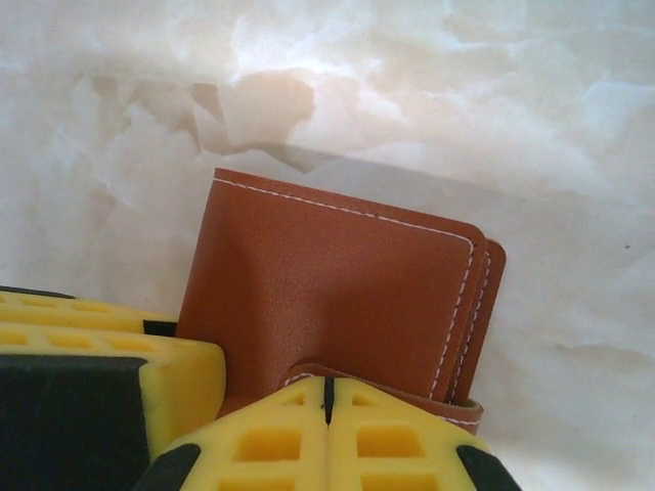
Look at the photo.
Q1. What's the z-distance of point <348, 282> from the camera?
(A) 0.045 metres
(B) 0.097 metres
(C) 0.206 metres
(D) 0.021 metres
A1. B

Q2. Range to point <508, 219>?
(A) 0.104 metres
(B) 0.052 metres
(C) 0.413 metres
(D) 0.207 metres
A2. A

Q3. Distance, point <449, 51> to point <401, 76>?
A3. 0.014 metres

